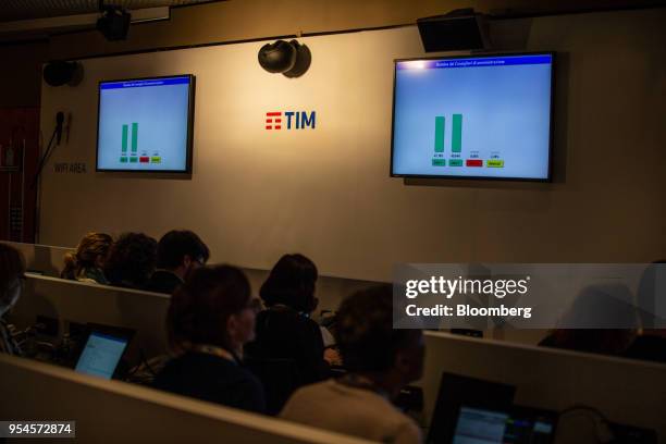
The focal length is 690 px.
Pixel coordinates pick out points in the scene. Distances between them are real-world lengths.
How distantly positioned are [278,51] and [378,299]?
3391 mm

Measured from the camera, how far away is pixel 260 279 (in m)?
5.01

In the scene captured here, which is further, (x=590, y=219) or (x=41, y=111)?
(x=41, y=111)

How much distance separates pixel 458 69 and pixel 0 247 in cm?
268

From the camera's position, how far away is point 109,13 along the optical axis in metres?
5.25

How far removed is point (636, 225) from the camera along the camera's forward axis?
3.71 metres

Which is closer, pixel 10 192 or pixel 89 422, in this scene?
pixel 89 422

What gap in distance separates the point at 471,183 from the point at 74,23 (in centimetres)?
398

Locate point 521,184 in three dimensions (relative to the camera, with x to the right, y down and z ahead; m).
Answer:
(1.10, -0.22, 3.99)

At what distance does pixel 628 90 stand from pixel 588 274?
103 cm

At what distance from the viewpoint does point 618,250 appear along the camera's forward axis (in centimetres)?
376

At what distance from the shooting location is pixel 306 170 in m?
4.75

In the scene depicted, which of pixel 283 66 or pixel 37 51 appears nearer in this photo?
pixel 283 66

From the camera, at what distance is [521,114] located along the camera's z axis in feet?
12.9

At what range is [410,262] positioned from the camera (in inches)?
171

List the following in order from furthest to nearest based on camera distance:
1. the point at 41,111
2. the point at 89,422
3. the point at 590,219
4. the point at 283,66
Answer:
the point at 41,111 > the point at 283,66 > the point at 590,219 > the point at 89,422

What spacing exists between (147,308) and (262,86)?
98.7 inches

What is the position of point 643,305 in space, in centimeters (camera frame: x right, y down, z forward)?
(160, 43, 354)

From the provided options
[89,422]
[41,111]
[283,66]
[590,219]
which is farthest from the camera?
[41,111]

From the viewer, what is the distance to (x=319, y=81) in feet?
15.3

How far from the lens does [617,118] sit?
147 inches

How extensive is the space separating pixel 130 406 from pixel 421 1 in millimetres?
3650

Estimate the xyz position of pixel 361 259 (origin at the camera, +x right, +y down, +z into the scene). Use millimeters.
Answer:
(189, 246, 4504)
